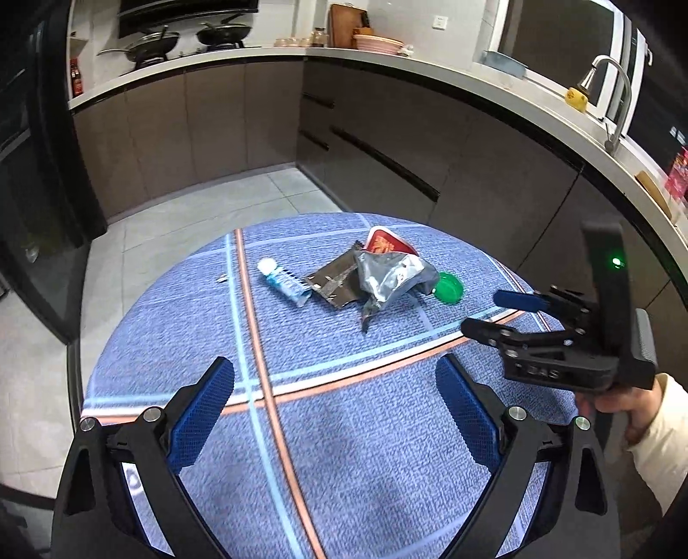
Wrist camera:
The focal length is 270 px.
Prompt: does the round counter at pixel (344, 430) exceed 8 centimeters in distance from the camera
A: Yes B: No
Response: A

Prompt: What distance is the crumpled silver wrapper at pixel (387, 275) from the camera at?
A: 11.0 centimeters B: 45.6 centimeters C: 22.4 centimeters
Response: C

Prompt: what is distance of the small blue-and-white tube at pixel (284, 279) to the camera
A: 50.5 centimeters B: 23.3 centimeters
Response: B

